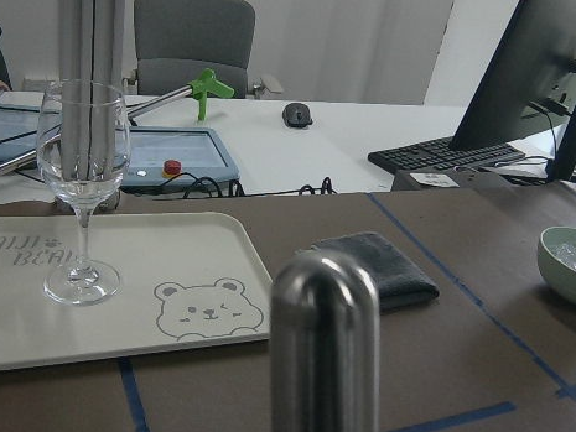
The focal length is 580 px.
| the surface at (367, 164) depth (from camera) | 126.5 cm. |
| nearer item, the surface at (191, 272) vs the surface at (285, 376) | The surface at (285, 376). |
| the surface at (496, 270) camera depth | 73.4 cm. |
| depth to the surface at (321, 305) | 10.3 cm. |
